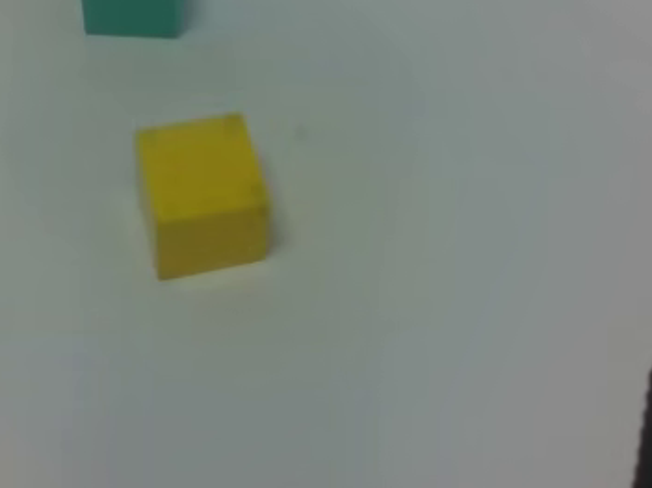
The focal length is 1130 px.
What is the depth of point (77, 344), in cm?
40.0
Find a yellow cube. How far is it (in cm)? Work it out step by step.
Position in the image: (203, 193)
Endpoints: (192, 121), (219, 267)
Size in the image = √((219 − 192)² + (267 − 121)²) = 148 px
Actual size ≈ 5.5 cm
Distance = focal length × actual size ÷ size in the image = 1130 × 5.5 ÷ 148 = 42.0 cm
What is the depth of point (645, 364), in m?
0.399
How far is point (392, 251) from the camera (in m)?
0.428
